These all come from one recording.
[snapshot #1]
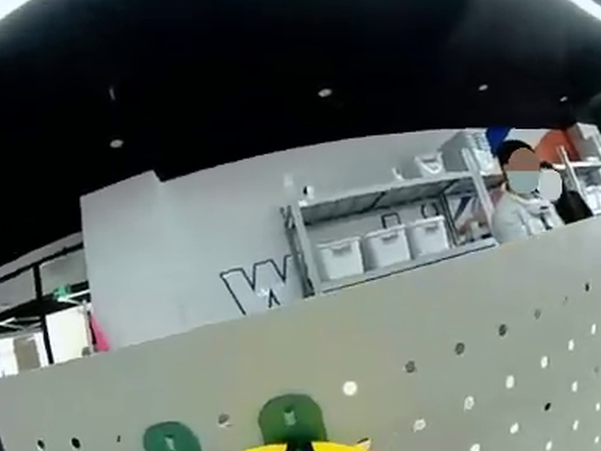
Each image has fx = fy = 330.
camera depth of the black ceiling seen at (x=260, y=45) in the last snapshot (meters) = 1.9
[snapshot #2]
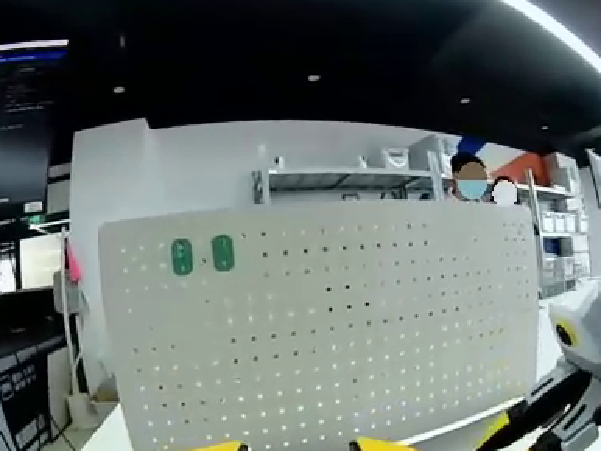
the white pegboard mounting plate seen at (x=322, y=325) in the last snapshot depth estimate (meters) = 0.4
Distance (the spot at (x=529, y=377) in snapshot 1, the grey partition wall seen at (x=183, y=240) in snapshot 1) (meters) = 2.8
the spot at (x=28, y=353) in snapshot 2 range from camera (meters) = 1.5
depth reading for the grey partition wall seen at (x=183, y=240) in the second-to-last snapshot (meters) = 2.7
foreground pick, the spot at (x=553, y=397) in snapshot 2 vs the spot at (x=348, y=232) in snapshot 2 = spot at (x=553, y=397) in snapshot 2
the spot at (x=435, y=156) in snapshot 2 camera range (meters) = 2.8
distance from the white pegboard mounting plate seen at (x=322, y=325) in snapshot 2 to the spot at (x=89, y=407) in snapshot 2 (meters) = 2.5
